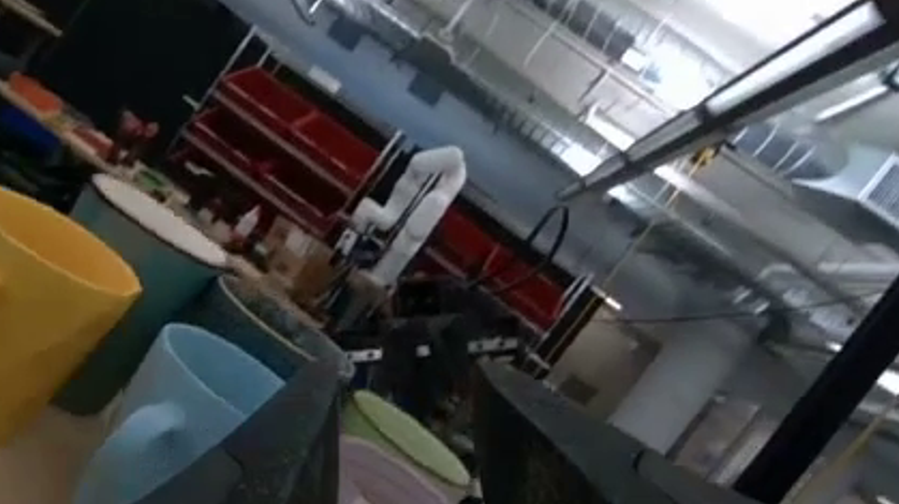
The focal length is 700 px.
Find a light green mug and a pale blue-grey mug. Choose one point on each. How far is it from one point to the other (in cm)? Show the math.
Light green mug: pixel (376, 421), depth ≈ 41.2 cm
Pale blue-grey mug: pixel (200, 384), depth ≈ 28.4 cm
Offset across the image ≈ 8.7 cm
Depth offset = 41.2 - 28.4 = 12.8 cm
Total distance = sqrt(offset across the image^2 + depth offset^2) = sqrt(8.7^2 + 12.8^2) = 15.5 cm
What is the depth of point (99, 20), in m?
4.150
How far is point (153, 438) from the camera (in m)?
0.268
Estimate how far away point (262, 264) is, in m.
3.260
